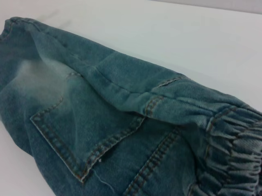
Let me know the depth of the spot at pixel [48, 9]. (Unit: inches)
The spot at pixel [48, 9] sits about 20.3 in away.
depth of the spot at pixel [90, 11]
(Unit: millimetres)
Roughly 463 mm from the viewpoint.
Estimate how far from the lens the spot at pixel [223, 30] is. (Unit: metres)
Roughly 0.333 m.
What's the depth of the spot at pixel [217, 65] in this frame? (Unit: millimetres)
Approximately 300 mm.
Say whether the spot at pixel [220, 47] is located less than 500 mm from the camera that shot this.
yes
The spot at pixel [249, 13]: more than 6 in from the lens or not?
yes
